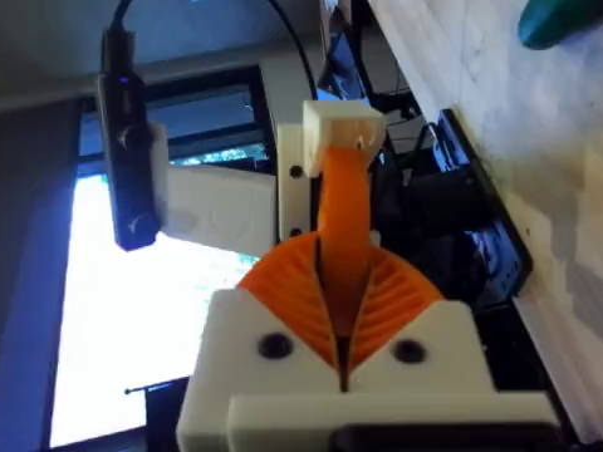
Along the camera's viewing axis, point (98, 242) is 338.8 centimetres out.
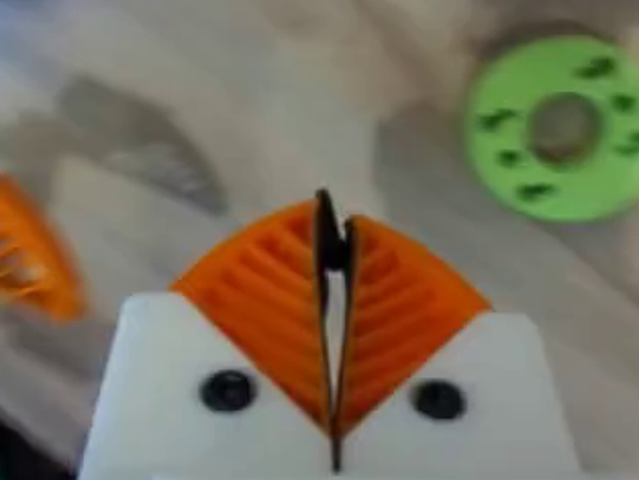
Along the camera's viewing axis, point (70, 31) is 39.1 centimetres out.
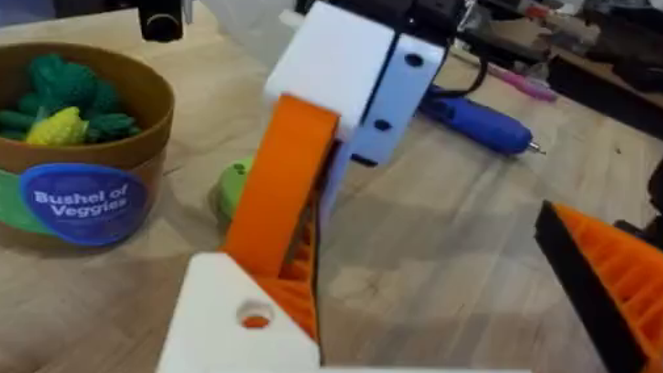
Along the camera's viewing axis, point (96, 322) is 29.0 centimetres out.
